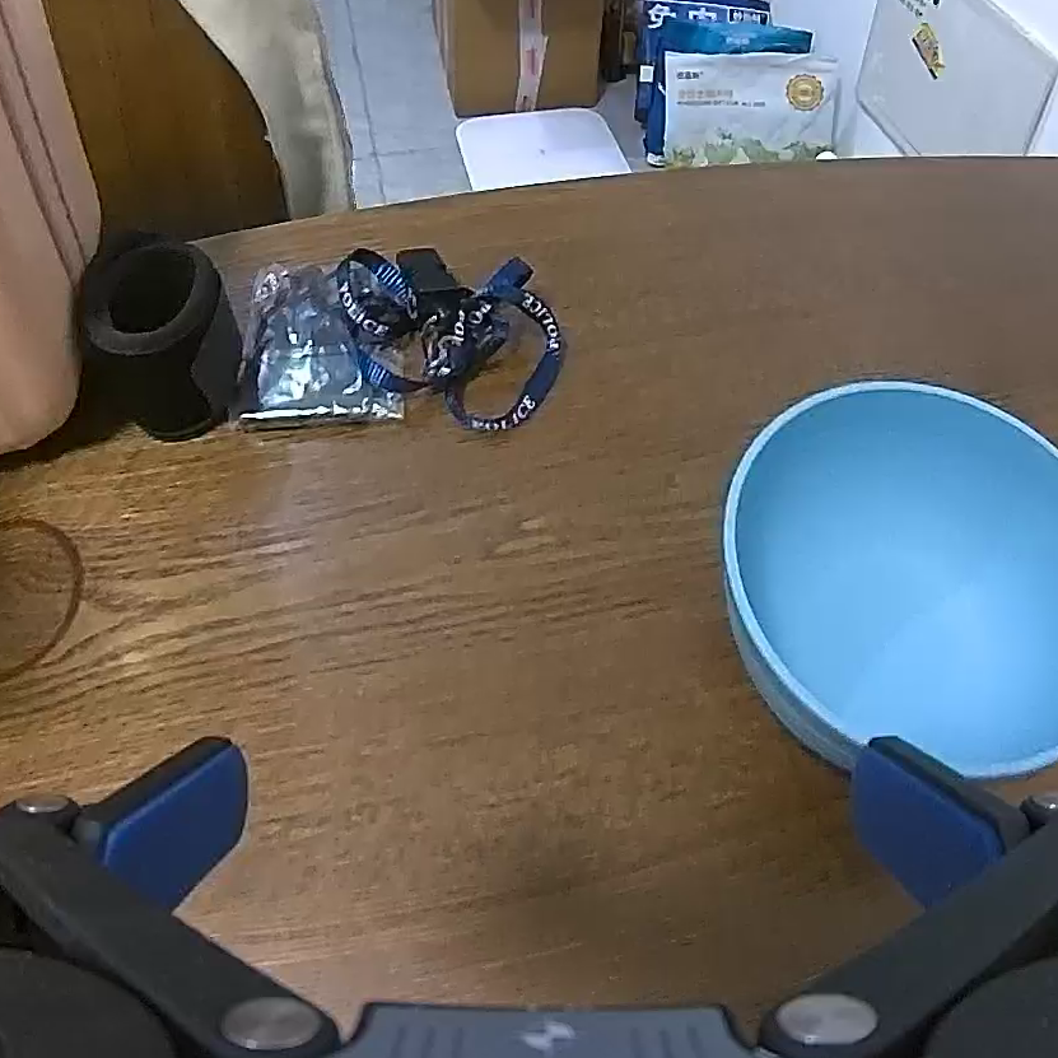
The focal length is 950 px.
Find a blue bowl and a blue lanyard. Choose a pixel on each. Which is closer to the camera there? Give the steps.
Blue bowl: pixel (927, 578), depth ≈ 34.2 cm
Blue lanyard: pixel (461, 326), depth ≈ 39.9 cm
Compare the depths: 34.2 < 39.9
Answer: blue bowl
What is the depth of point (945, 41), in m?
1.162
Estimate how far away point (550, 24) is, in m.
1.646
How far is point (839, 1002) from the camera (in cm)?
5.9
